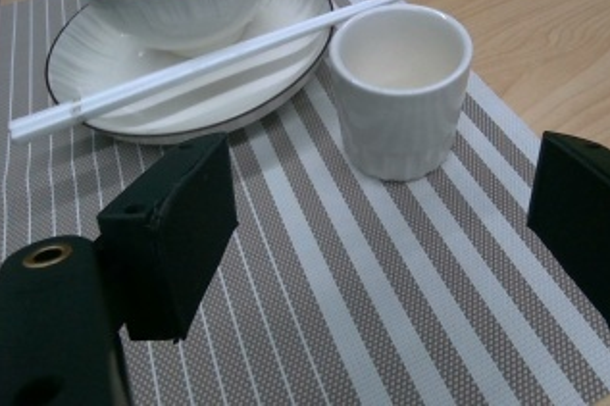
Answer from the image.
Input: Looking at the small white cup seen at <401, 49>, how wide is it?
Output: Around 0.058 meters.
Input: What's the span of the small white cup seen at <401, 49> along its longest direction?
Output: Around 0.088 meters.
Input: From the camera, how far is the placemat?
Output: Around 0.192 meters.
